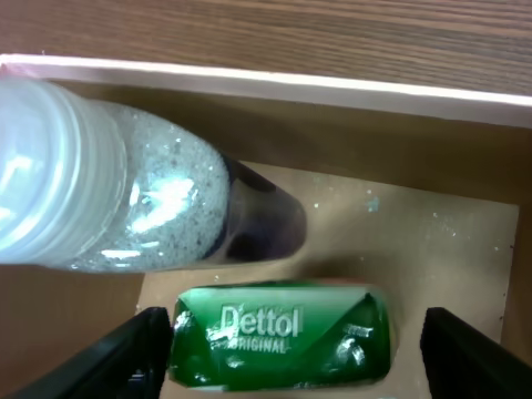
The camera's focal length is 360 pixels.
### Where along the depth axis is the green Dettol soap bar at (x=284, y=331), counting from the camera?
Options: 9 cm | 27 cm | 15 cm
9 cm

